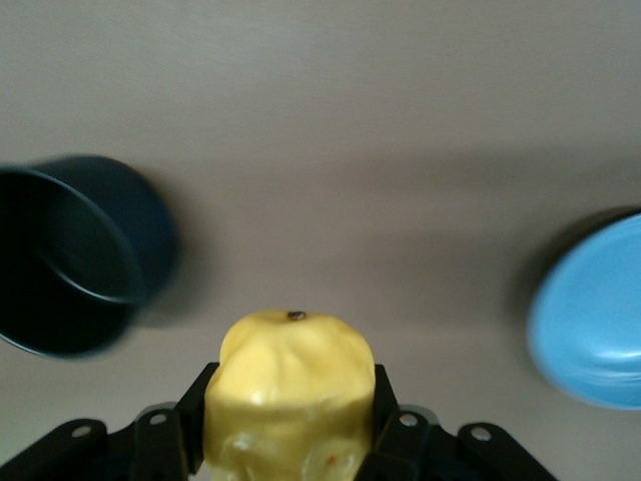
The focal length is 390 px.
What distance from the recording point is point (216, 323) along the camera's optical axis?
1.334ft

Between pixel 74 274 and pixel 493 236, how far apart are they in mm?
409

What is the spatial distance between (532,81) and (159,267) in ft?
1.111

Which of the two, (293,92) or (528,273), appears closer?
(293,92)

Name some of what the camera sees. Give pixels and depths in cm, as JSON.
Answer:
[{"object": "plate", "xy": [591, 321], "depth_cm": 35.1}, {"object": "yellow potato", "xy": [291, 392], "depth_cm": 11.4}, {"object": "pot", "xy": [75, 252], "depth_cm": 38.4}]

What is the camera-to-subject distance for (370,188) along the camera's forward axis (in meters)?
0.337

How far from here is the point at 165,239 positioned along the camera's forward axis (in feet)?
1.140

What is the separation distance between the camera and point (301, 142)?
12.94 inches

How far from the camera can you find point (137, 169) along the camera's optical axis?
0.355 meters

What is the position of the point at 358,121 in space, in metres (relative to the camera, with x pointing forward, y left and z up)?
(0.317, -0.029, 0.099)

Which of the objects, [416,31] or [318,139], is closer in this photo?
[416,31]

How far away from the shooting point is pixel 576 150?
0.306 m

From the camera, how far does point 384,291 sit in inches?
14.61

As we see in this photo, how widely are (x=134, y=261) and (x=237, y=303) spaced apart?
0.125 m

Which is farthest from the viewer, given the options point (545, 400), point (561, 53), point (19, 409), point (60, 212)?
point (19, 409)

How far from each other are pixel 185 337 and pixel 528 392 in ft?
1.193

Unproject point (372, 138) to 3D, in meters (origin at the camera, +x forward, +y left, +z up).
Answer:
(0.321, -0.041, 0.086)

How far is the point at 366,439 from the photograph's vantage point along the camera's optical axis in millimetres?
123
